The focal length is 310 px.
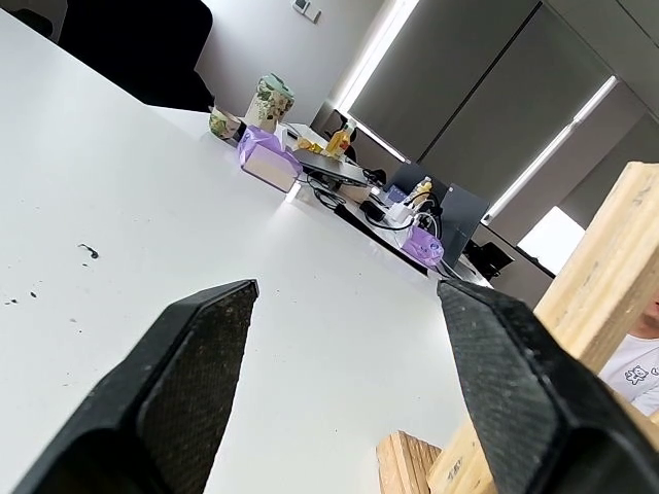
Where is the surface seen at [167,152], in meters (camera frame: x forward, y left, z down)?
(0.408, 0.226, -0.149)

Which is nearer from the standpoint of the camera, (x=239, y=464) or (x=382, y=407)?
(x=239, y=464)

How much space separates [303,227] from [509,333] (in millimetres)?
461

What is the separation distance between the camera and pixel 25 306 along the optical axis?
0.159 meters

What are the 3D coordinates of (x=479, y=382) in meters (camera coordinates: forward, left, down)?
(0.074, -0.032, 0.027)

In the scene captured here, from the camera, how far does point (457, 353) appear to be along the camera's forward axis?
8.8 cm

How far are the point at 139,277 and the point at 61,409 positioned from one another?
0.102m

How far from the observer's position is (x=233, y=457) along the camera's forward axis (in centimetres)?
15.7

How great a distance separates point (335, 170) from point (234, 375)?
2.857 feet

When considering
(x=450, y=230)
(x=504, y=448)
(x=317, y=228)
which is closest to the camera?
(x=504, y=448)

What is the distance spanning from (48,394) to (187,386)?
127 mm

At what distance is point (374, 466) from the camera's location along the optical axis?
214mm

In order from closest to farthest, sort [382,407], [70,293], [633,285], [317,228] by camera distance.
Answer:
[633,285], [70,293], [382,407], [317,228]

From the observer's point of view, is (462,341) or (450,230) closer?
(462,341)

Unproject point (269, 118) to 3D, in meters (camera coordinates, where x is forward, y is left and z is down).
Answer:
(0.747, 0.171, -0.354)

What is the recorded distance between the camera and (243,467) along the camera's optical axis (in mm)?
157

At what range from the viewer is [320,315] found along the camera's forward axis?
0.327 m

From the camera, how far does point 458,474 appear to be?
17.6 centimetres

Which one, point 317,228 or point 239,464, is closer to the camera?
point 239,464

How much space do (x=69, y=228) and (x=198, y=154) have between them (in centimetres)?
29.5

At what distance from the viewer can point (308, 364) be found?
254 mm

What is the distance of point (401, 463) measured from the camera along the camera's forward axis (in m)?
0.203

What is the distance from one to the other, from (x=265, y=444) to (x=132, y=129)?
0.419 meters
